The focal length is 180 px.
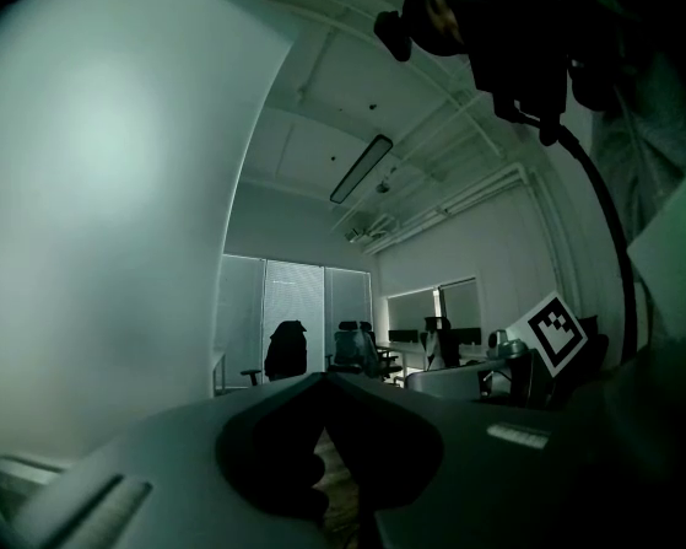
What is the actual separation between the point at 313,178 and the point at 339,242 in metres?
1.381

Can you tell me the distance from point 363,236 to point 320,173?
1.511 m

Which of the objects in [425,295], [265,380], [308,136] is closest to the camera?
[308,136]

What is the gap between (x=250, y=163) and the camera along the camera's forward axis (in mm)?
2573

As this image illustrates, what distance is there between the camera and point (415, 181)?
2.961 metres

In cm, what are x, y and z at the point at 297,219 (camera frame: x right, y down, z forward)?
(-87.9, -109.8, 349.4)

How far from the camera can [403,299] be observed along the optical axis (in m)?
3.660

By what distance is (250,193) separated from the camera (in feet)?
10.085

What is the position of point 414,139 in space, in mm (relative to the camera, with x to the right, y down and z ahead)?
(973, -1791, 2117)

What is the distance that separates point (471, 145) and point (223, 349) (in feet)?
15.935

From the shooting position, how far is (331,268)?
3.643 meters

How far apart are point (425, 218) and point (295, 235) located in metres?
2.373

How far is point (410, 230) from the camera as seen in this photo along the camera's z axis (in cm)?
336.5

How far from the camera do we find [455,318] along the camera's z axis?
8.930ft

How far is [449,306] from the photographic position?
2847 mm

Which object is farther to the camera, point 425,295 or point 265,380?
point 425,295

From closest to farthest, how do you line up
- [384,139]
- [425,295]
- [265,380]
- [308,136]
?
[384,139] < [308,136] < [265,380] < [425,295]

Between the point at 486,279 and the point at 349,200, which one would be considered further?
the point at 349,200

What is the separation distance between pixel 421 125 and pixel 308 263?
2771 mm

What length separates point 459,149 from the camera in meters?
2.287

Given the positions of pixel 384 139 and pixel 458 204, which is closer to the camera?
pixel 384 139

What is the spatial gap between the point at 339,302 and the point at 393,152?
2.648 m

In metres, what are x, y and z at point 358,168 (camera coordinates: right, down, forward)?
(0.208, -1.268, 2.072)
